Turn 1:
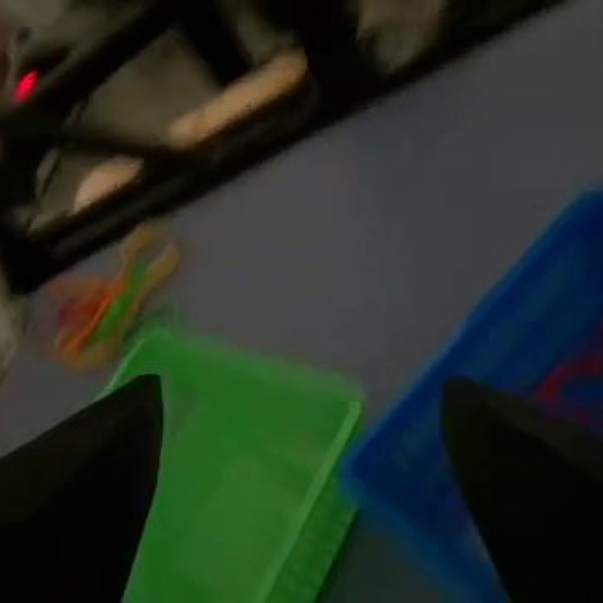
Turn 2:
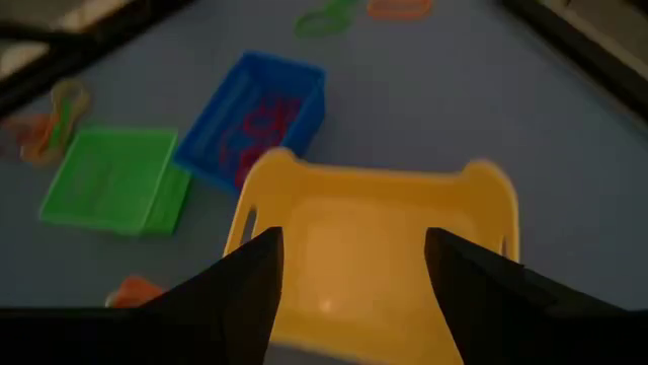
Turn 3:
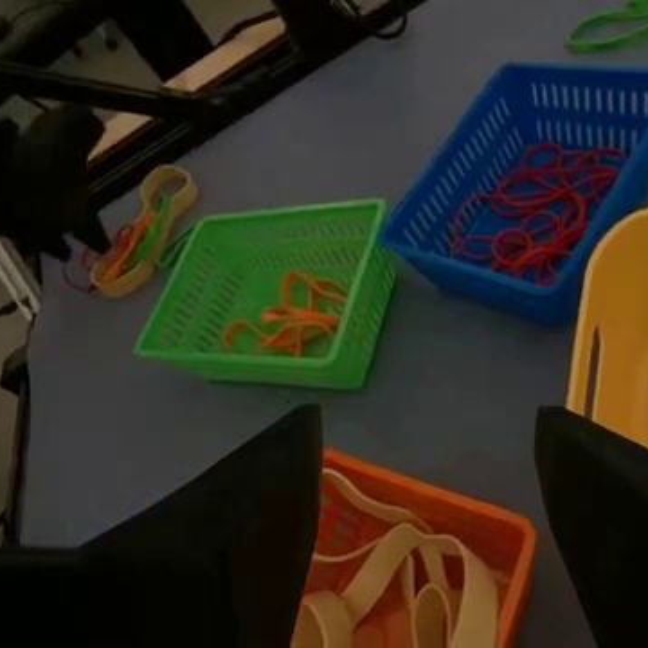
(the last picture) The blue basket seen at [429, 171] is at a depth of 34.3 centimeters.
